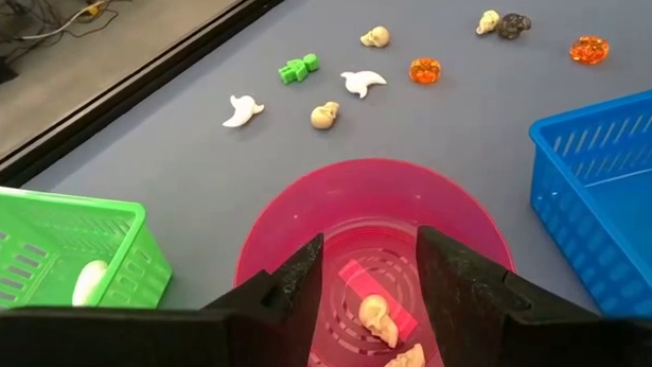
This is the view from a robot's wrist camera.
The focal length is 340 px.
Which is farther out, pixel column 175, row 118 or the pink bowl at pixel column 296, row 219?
Pixel column 175, row 118.
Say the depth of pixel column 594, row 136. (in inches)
6.8 inches.
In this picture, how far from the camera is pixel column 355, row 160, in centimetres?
17.9 centimetres.
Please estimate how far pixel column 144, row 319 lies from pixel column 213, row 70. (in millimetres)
323 millimetres.
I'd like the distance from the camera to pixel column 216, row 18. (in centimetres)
34.7 centimetres.
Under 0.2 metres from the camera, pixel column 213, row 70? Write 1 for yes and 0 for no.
0
